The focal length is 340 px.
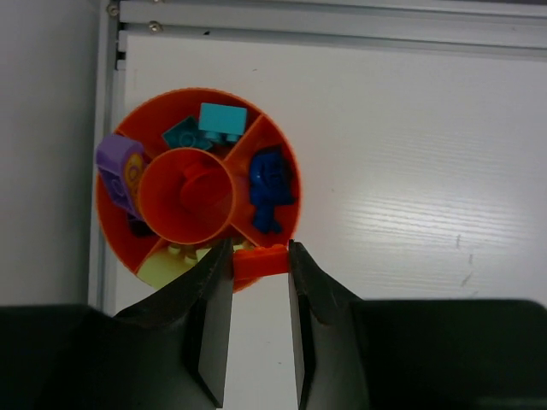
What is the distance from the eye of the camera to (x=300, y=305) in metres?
0.079

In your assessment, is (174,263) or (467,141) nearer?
(174,263)

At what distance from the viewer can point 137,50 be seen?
0.323 m

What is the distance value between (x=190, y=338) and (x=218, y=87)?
294mm

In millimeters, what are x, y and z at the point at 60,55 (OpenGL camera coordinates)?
(-219, 151, -335)

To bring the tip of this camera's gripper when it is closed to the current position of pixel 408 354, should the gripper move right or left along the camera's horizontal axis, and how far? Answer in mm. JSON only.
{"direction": "right", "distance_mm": 19}

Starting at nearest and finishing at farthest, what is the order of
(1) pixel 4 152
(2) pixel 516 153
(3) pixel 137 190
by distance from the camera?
(3) pixel 137 190, (1) pixel 4 152, (2) pixel 516 153

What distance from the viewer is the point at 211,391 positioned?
88 millimetres

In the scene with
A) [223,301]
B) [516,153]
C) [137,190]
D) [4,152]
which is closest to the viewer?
[223,301]

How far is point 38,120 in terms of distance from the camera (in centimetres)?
31.6

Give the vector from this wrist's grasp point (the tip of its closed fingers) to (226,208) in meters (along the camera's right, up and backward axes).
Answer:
(-0.037, 0.016, -0.142)

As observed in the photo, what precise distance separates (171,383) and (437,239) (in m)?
0.315

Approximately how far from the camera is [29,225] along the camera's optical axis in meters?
0.316

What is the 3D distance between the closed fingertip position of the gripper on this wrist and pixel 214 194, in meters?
0.149

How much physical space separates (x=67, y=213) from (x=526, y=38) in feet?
1.622

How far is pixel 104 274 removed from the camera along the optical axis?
37.9 cm

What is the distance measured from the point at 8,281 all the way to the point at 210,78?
10.33 inches

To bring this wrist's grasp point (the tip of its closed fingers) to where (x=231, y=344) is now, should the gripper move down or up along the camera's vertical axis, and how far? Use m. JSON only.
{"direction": "down", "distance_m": 0.122}

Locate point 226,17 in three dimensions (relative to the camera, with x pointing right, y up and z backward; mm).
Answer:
(-50, 187, -330)

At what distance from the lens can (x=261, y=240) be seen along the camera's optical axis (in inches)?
10.19

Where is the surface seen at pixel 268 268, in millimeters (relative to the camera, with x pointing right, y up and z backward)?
(-3, -26, -140)

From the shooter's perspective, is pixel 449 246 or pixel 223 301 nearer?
pixel 223 301

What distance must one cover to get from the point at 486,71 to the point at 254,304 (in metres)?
0.316

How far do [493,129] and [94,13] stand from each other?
438 mm

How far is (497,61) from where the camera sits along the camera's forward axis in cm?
31.2

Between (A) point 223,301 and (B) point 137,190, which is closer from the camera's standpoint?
(A) point 223,301

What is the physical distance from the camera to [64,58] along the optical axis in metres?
0.341
